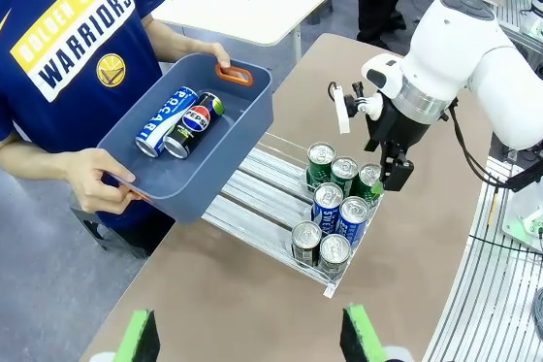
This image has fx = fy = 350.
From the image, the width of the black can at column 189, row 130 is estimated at 5 centimeters.
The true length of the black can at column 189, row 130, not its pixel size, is 13 centimeters.
